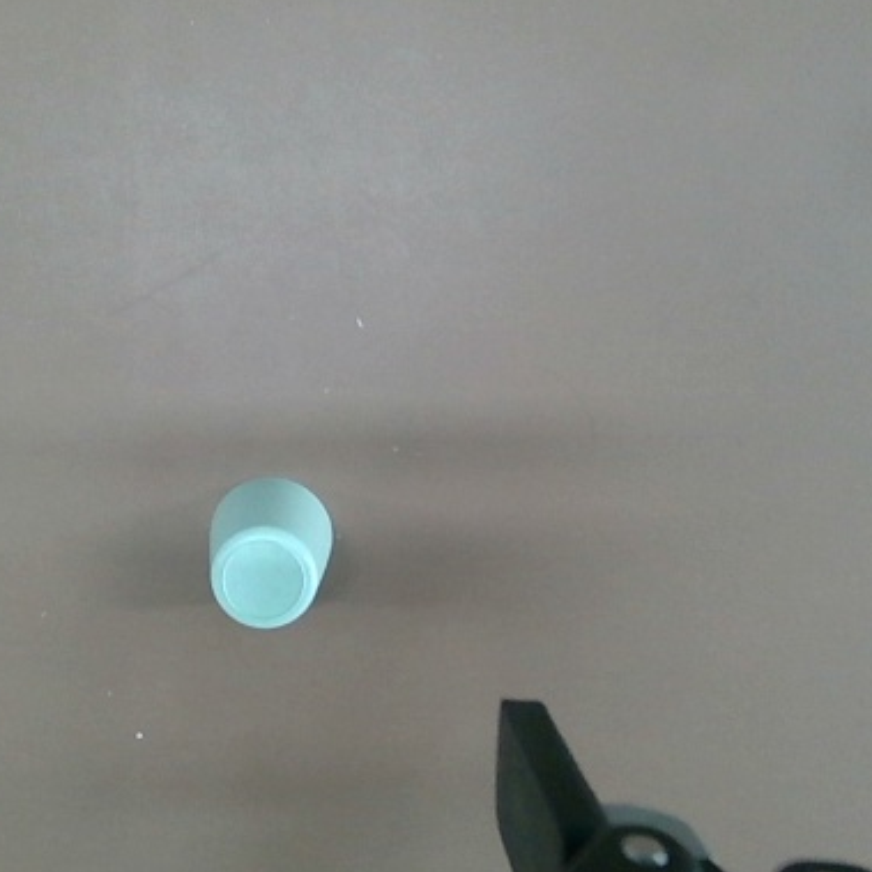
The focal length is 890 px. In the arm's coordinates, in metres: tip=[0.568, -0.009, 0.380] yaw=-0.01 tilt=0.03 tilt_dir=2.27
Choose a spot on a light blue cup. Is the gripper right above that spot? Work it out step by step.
Light blue cup: pixel (270, 525)
Going straight down, the gripper lands at: (293, 436)
Gap right in the image ≈ -0.011 m
Gap up in the image ≈ -0.035 m
Image right, in the arm's axes = (cos(yaw), sin(yaw)) = (cos(-0.01), sin(-0.01)) = (1.000, -0.010)
Image up, in the arm's axes = (-sin(yaw), cos(yaw)) = (0.010, 1.000)
Move = gap right × image right + gap up × image up = -0.011 × (1.000, -0.010) + (-0.035) × (0.010, 1.000) = (-0.011, -0.035) m
Target = tip + move = (0.568, -0.009) + (-0.011, -0.035) = (0.557, -0.044) m
Length of the move = √((-0.011)² + (-0.035)²) = 0.037 m
Lined up (within 0.02 m)? 0.037 ≥ 0.02, so no
